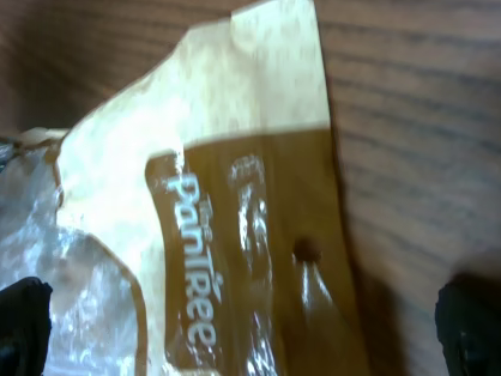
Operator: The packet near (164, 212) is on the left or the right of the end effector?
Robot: Left.
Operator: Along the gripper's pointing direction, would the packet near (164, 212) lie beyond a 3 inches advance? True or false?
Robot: False.
